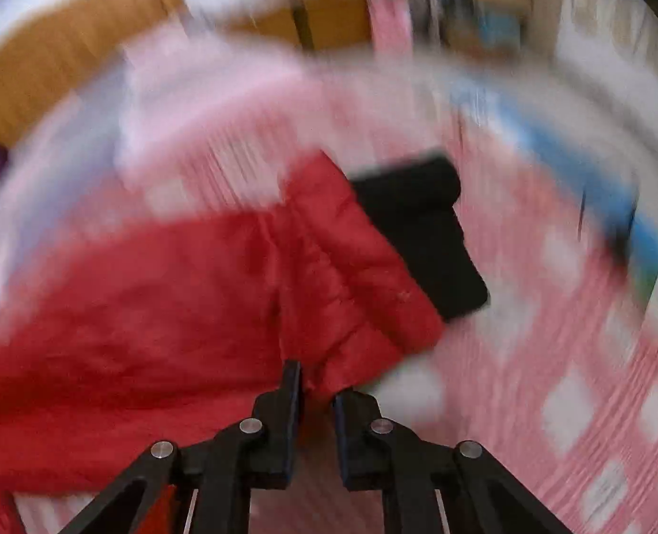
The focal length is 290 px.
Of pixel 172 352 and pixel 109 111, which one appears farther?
pixel 109 111

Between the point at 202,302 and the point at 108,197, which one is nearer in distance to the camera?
the point at 202,302

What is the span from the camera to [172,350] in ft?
0.427

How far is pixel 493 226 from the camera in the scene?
0.178 meters

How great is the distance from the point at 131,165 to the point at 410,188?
0.992 ft

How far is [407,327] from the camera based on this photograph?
126mm

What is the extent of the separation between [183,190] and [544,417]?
0.310 meters

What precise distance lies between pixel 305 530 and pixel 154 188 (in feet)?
0.953

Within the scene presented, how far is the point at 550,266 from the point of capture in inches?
6.25

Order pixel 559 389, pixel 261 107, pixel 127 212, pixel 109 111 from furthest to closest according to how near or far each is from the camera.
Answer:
pixel 109 111, pixel 261 107, pixel 127 212, pixel 559 389

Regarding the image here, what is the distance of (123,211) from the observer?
0.750ft

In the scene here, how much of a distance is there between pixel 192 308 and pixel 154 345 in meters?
0.030

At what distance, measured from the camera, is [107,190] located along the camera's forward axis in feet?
0.830

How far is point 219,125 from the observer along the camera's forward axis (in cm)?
27.4

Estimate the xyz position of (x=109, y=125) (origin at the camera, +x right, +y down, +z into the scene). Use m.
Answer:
(-0.379, -0.262, 0.363)

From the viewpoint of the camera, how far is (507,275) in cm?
15.9

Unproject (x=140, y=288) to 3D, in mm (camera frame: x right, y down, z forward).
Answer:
(-109, 10, 144)

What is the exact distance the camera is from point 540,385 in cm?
12.3

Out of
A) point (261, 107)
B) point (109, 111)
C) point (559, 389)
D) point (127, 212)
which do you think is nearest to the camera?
point (559, 389)

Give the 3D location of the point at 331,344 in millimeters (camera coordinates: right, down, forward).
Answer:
(1, 32, 118)

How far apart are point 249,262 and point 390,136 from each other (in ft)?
0.559

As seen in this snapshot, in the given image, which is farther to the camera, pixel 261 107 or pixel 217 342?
pixel 261 107

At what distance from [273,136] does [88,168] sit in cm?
29.9
